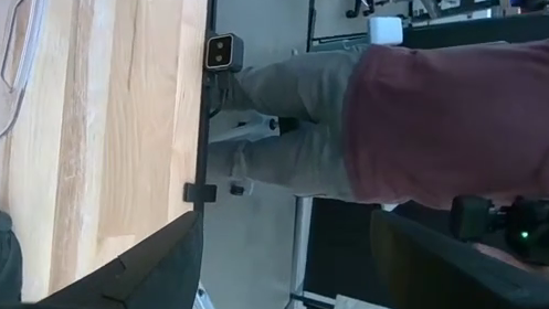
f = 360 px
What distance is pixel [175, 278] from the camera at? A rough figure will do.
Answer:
8 cm
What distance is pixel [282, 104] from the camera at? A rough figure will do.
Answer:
98 cm
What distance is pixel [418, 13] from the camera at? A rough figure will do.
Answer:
359 cm
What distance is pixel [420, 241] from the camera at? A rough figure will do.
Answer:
8 cm
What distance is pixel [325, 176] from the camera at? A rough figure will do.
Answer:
89 cm
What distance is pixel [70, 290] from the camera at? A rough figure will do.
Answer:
6 cm
